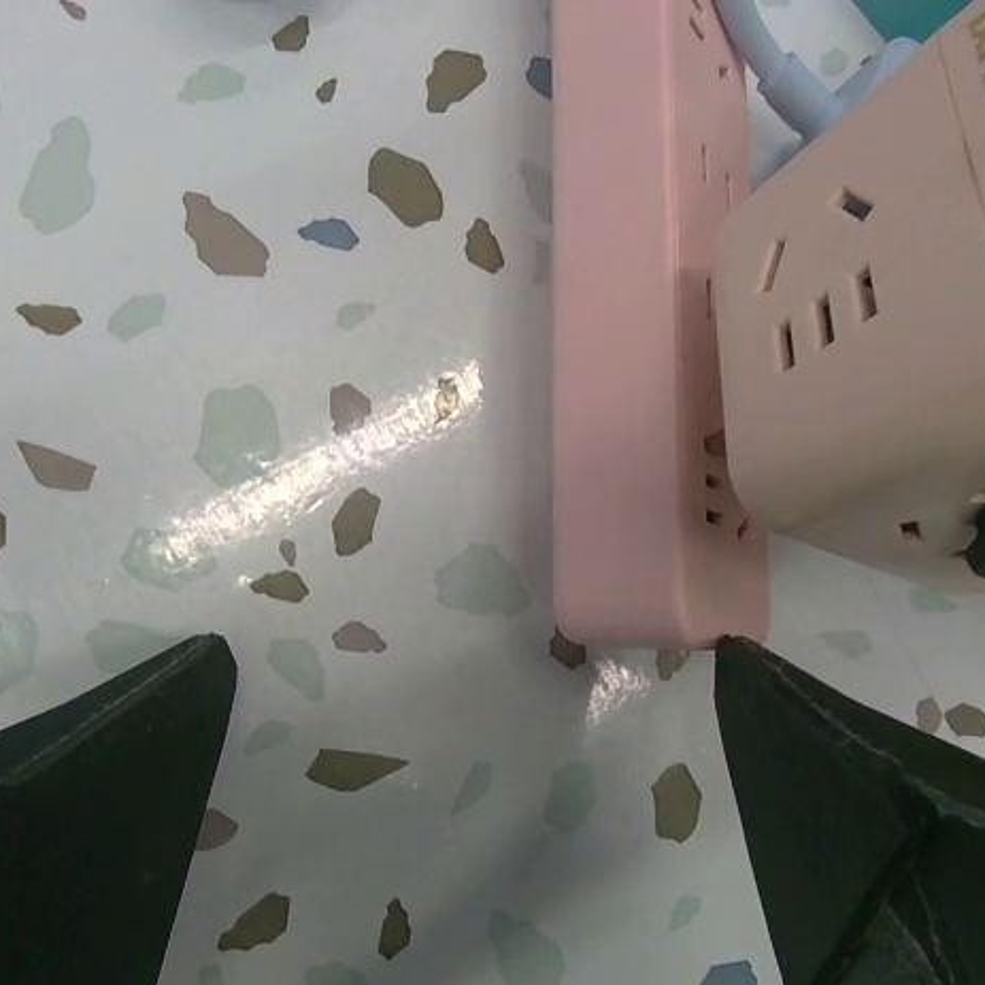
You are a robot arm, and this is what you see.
<question>Say whether the pink power strip is left of the gripper.</question>
<answer>no</answer>
